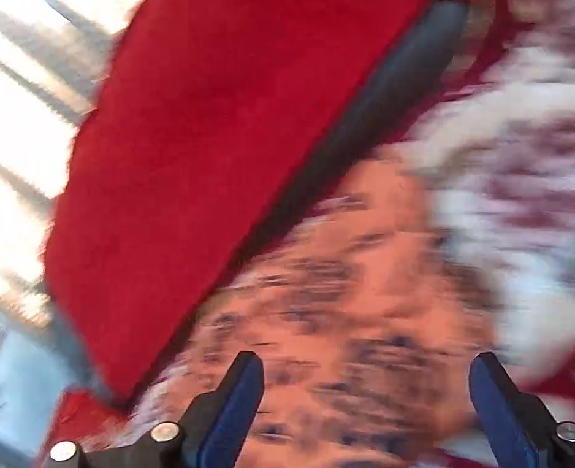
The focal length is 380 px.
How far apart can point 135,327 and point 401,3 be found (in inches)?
31.13

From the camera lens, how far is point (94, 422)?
0.763m

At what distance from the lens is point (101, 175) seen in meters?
0.748

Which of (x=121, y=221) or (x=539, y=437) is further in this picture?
(x=121, y=221)

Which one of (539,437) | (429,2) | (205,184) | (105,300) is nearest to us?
(539,437)

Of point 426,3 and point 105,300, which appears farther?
point 105,300

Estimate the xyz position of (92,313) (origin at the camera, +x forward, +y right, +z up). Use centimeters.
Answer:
(89.1, -52.5, -19.6)

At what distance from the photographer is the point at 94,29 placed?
2.603ft

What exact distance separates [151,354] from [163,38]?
0.633 metres

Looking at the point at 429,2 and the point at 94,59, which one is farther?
the point at 94,59

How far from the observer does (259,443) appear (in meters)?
0.306

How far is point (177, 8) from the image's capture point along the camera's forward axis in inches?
21.32

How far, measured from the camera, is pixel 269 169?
543 mm

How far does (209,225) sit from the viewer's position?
613 millimetres

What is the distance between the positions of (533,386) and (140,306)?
74.7 centimetres

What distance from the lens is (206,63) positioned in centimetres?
54.6

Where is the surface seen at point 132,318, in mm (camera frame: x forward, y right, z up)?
(782, -352, -180)

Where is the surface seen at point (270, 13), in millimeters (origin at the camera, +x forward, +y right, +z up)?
(479, -38, 314)

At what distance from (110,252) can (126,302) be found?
116 millimetres

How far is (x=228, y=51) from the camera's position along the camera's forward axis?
0.525 metres

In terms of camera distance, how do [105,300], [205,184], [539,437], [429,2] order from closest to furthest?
[539,437], [429,2], [205,184], [105,300]

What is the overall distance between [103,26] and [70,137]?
1.092ft

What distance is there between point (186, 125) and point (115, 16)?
0.499 metres
